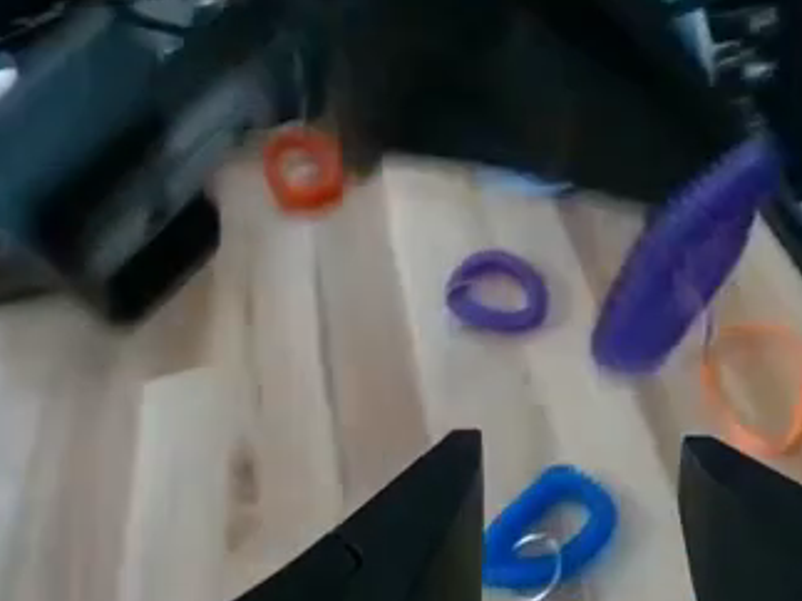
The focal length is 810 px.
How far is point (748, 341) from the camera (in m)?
0.35
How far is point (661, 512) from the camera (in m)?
0.31
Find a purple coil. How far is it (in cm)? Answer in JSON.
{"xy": [681, 262], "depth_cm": 13.1}
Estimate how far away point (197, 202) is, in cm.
15.7
